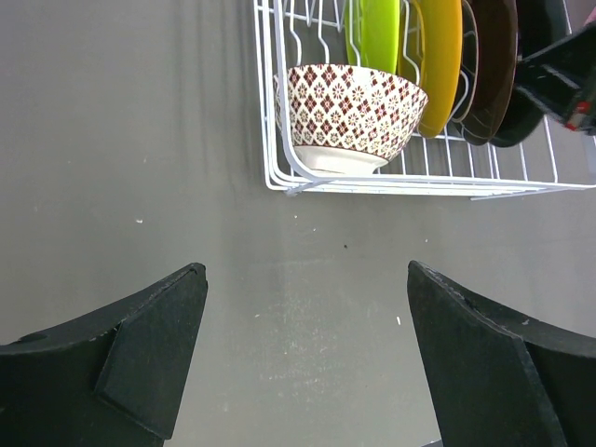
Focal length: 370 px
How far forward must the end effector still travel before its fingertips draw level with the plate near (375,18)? 203 mm
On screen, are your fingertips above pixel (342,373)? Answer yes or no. yes
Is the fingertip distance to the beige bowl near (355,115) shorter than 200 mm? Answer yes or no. yes
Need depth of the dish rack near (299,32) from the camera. 367 mm
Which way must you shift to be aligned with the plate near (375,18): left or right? right
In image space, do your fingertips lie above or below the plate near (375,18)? below
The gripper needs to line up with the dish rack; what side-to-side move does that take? left: 7 mm
